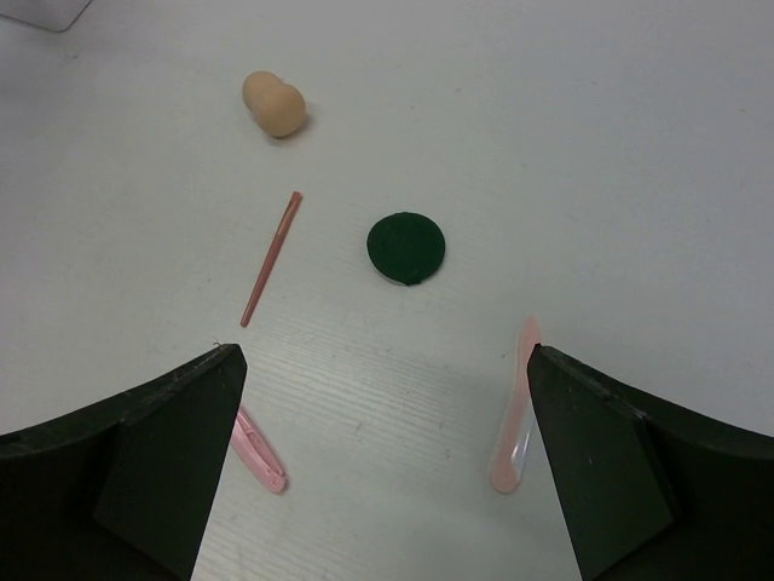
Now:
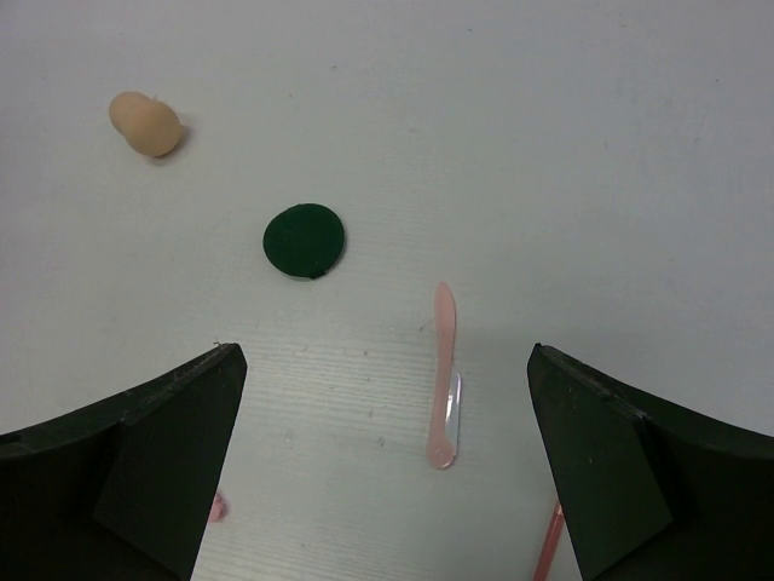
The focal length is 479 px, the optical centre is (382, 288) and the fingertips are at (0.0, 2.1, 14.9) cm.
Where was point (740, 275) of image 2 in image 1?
out of view
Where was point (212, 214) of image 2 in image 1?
[320, 203]
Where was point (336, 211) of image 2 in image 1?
[441, 226]
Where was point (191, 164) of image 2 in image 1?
[308, 150]
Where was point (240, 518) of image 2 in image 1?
[300, 496]
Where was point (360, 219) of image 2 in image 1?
[462, 239]
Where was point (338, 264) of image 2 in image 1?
[433, 277]
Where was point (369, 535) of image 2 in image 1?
[421, 541]
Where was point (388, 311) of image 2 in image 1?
[474, 332]
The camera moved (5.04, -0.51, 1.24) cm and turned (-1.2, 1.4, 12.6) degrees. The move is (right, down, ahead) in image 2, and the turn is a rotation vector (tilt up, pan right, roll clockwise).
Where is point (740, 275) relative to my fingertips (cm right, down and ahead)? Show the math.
In image 1: out of view, so can't triangulate
Depth by eye ≈ 27.0 cm
Right of the camera ≈ 20.5 cm
Down from the camera ≈ -0.8 cm
From the fingertips = (right, down, depth) - fingertips = (20.5, -0.8, 27.0) - (0.0, 2.1, 14.9) = (20.5, -2.9, 12.1) cm
Between the fingers? no
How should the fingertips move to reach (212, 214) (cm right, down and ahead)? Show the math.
In image 1: (320, 203)
Lens distortion: small
With the camera's turn undone = (320, 203) rotated by (1.2, -1.4, -12.6) degrees = (290, 209)
Parallax in x = 290 - 212 = 78 px
Pixels from centre = 290 - 382 = -92 px
Depth = (focal length · move right - pixels from centre · move ahead) / parallax = (479 · 5.04 - (-92) · 1.24) / 78 = (2414.16 - (-114.08)) / 78 = 2528.24 / 78 = 32.4 cm
Right of the camera = (x - centre x) · depth / focal length = (212 - 382) · 32.4 / 479 = -11.5 cm
Down from the camera = (y - centre y) · depth / focal length = (214 - 288) · 32.4 / 479 = -5.0 cm
From the fingertips = (right, down, depth) - fingertips = (-11.5, -5.0, 32.4) - (0.0, 2.1, 14.9) = (-11.5, -7.1, 17.5) cm
Between the fingers? no
